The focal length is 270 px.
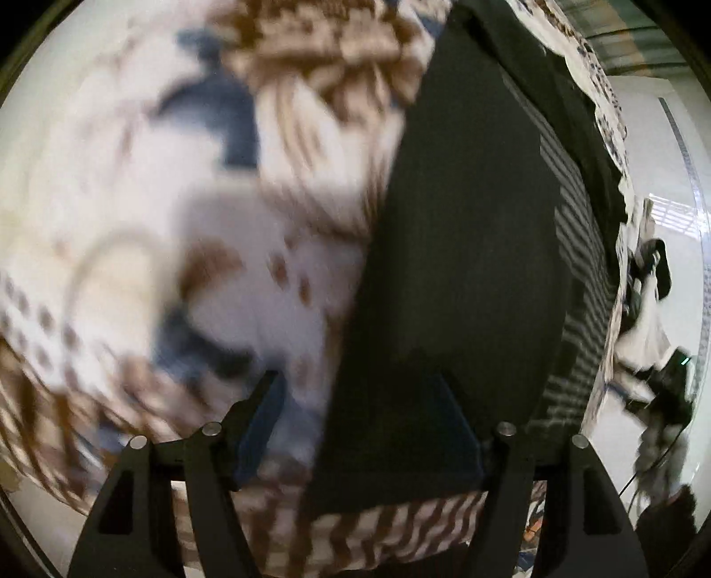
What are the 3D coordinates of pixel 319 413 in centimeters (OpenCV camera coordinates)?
(-1.9, 5.5, 12.6)

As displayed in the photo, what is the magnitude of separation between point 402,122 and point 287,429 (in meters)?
0.17

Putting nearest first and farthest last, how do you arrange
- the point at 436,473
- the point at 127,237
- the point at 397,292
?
the point at 127,237, the point at 397,292, the point at 436,473

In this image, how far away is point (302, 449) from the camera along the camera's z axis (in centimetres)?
12.5

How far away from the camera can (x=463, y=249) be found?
0.15 metres

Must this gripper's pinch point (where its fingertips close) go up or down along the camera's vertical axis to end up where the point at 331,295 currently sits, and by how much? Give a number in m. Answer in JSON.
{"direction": "up", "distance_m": 0.038}

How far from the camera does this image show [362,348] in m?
0.13

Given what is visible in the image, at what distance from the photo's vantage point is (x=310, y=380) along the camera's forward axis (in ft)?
0.40

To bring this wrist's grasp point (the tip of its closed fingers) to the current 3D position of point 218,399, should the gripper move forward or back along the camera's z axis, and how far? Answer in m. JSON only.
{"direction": "back", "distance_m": 0.026}

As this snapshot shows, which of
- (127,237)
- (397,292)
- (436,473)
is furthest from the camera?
(436,473)

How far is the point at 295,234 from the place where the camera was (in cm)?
11.2

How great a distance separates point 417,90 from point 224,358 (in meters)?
0.18

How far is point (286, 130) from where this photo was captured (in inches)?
4.10

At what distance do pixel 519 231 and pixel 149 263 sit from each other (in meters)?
0.23

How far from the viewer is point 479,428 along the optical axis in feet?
0.24

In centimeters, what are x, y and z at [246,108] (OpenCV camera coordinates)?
(-5.1, -8.8, 9.4)

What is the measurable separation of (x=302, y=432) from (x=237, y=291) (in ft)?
0.25

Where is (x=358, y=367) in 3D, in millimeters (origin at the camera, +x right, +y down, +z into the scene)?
(1, 32, 131)

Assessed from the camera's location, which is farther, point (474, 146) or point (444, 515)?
point (444, 515)

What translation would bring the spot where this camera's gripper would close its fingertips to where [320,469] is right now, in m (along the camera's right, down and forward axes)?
(-0.020, 0.059, 0.000)

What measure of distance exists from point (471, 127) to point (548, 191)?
105mm

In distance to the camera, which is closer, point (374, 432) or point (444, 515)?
point (374, 432)

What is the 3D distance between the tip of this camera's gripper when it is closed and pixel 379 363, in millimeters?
13

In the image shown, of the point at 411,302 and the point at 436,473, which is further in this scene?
the point at 436,473

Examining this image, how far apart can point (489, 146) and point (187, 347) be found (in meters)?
0.22

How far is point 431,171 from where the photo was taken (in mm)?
137

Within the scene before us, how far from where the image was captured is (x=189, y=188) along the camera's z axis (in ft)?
0.30
